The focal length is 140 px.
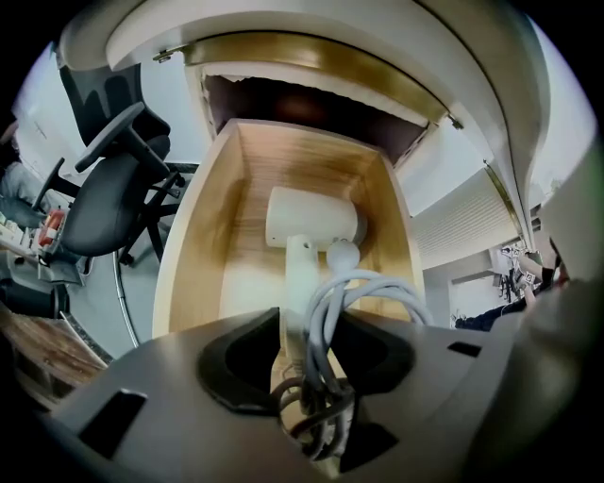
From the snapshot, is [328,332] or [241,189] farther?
[241,189]

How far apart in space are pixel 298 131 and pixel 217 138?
92 mm

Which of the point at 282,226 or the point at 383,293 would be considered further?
the point at 282,226

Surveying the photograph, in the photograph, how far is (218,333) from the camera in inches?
2.10

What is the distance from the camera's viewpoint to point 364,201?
0.194 metres

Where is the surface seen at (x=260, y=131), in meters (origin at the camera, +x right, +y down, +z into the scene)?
(-0.052, -0.131, 0.142)

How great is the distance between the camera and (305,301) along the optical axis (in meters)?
0.103

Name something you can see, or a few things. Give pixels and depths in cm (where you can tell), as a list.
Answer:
- white hair dryer (311,220): 13.7 cm
- open wooden drawer (203,246): 11.3 cm
- bundled grey cord (363,293)

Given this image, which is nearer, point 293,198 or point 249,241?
point 293,198

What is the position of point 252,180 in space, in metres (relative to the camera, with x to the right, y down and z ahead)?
(-0.079, -0.093, 0.205)

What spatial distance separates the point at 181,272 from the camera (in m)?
0.083

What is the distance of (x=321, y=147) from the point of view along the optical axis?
0.534ft

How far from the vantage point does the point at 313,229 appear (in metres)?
0.139

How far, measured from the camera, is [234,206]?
0.177 meters

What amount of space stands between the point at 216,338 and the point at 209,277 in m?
0.094

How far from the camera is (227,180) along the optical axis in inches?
5.74

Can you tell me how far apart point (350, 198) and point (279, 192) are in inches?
5.16

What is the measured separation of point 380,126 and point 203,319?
300 millimetres
